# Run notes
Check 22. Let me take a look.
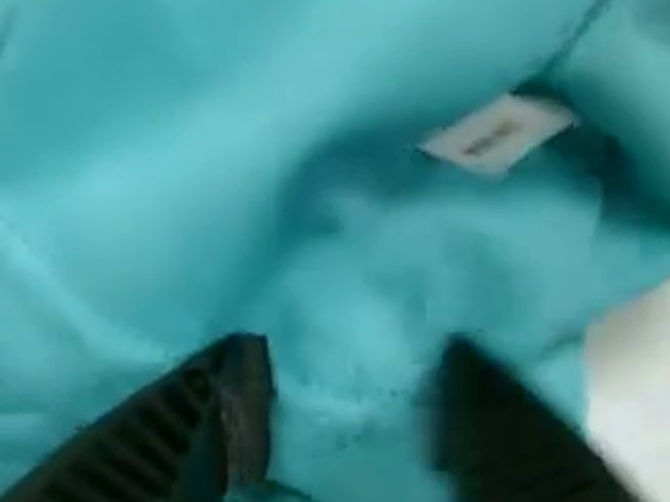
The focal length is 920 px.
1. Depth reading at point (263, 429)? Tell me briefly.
The depth is 13.0 centimetres.
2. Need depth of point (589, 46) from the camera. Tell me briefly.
Close to 12.1 centimetres.
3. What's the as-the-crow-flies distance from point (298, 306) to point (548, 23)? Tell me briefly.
Best guess: 5.3 centimetres.
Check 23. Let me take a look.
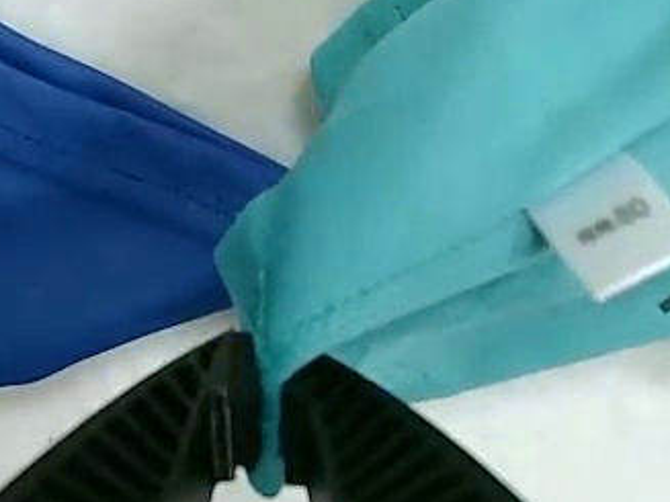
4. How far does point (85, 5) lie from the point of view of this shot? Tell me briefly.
Approximately 17.9 centimetres.
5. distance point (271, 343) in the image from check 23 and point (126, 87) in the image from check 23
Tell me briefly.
It comes to 7.1 centimetres.
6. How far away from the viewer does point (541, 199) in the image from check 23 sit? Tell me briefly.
Close to 12.8 centimetres.
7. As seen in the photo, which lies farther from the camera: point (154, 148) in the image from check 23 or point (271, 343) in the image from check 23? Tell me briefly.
Looks like point (154, 148) in the image from check 23.
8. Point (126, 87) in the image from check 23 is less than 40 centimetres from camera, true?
Yes
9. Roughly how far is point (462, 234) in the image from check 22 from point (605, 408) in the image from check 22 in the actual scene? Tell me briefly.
Close to 5.0 centimetres.
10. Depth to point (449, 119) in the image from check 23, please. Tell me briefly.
I'd estimate 13.0 centimetres.
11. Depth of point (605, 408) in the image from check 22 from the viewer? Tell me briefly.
It's 16.1 centimetres away.
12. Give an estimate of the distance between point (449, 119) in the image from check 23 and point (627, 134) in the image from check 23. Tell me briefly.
Around 2.4 centimetres, point to point.
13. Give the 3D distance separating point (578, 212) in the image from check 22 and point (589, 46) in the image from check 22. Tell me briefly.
Straight line: 2.4 centimetres.
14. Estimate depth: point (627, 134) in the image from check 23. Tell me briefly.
Estimated at 12.9 centimetres.
